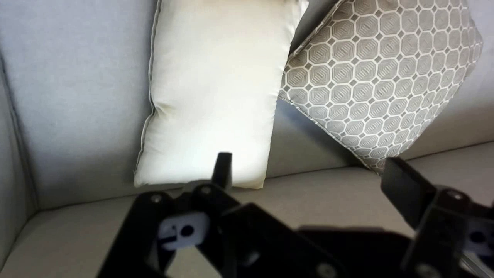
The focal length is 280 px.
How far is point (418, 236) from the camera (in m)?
0.085
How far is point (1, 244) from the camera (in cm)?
48.7
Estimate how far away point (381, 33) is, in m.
0.571
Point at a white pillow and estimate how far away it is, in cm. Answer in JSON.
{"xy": [216, 88], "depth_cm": 50.7}
